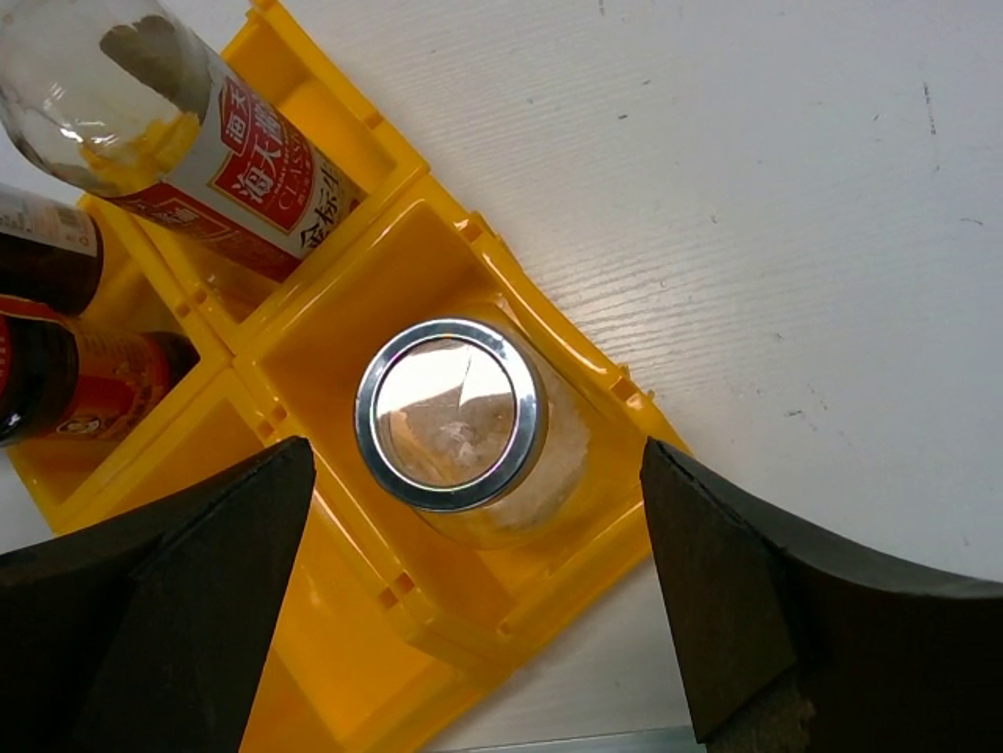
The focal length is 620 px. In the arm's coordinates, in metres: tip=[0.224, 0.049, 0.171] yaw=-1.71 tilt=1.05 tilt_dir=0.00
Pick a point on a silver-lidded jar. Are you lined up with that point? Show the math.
Silver-lidded jar: pixel (472, 432)
Where the gripper would land if lowered vertically: (523, 461)
Error right in the image ≈ -0.018 m
Error up in the image ≈ 0.010 m
Image right, in the arm's axes = (cos(yaw), sin(yaw)) = (cos(-1.71), sin(-1.71)) = (-0.139, -0.990)
Image up, in the arm's axes = (-sin(yaw), cos(yaw)) = (0.990, -0.139)
Move = error right × image right + error up × image up = -0.018 × (-0.139, -0.990) + 0.010 × (0.990, -0.139) = (0.012, 0.016) m
Goal = tip + move = (0.224, 0.049) + (0.012, 0.016) = (0.236, 0.065) m
Length of the move = √(0.012² + 0.016²) = 0.02000 m
Lined up (within 0.02 m)? 0.02000 ≥ 0.02, so no
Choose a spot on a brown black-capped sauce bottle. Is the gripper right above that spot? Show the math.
Brown black-capped sauce bottle: pixel (74, 380)
Where the gripper would land if lowered vertically: (523, 461)
Error right in the image ≈ -0.192 m
Error up in the image ≈ 0.033 m
Image right, in the arm's axes = (cos(yaw), sin(yaw)) = (cos(-1.71), sin(-1.71)) = (-0.139, -0.990)
Image up, in the arm's axes = (-sin(yaw), cos(yaw)) = (0.990, -0.139)
Move = error right × image right + error up × image up = -0.192 × (-0.139, -0.990) + 0.033 × (0.990, -0.139) = (0.059, 0.185) m
Goal = tip + move = (0.224, 0.049) + (0.059, 0.185) = (0.283, 0.234) m
Length of the move = √(0.059² + 0.185²) = 0.194 m
Lined up (within 0.02 m)? 0.194 ≥ 0.02, so no
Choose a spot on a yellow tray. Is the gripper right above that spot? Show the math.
Yellow tray: pixel (401, 623)
Where the gripper would land if lowered vertically: (523, 461)
Error right in the image ≈ -0.054 m
Error up in the image ≈ -0.061 m
Image right, in the arm's axes = (cos(yaw), sin(yaw)) = (cos(-1.71), sin(-1.71)) = (-0.139, -0.990)
Image up, in the arm's axes = (-sin(yaw), cos(yaw)) = (0.990, -0.139)
Move = error right × image right + error up × image up = -0.054 × (-0.139, -0.990) + (-0.061) × (0.990, -0.139) = (-0.053, 0.062) m
Goal = tip + move = (0.224, 0.049) + (-0.053, 0.062) = (0.171, 0.111) m
Length of the move = √((-0.053)² + 0.062²) = 0.082 m
Lined up (within 0.02 m)? 0.082 ≥ 0.02, so no
